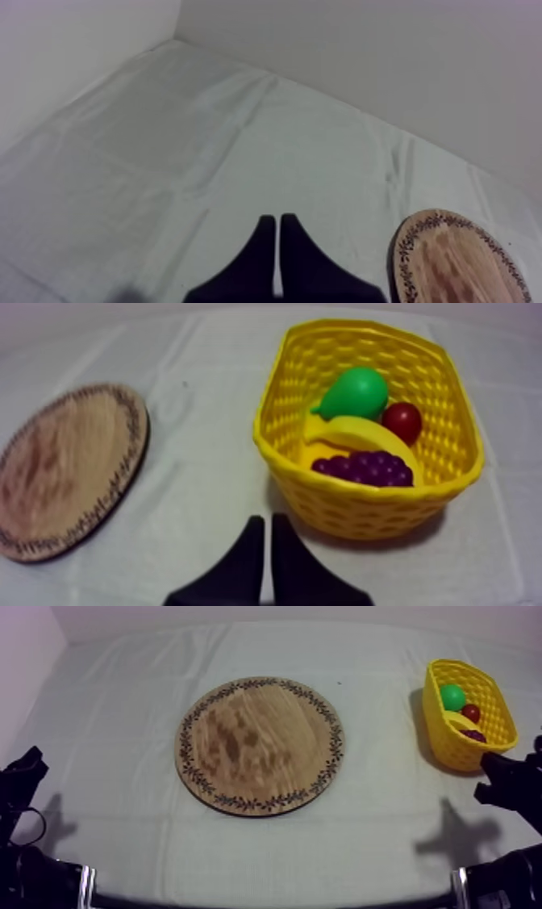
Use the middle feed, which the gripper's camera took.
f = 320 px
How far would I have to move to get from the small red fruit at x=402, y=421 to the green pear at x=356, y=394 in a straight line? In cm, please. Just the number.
6
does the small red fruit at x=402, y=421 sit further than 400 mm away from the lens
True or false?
False.
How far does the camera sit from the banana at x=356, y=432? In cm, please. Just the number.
31
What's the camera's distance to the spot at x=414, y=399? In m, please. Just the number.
0.34
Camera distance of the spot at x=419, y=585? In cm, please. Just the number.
24
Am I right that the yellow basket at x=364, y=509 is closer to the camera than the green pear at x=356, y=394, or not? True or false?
True.
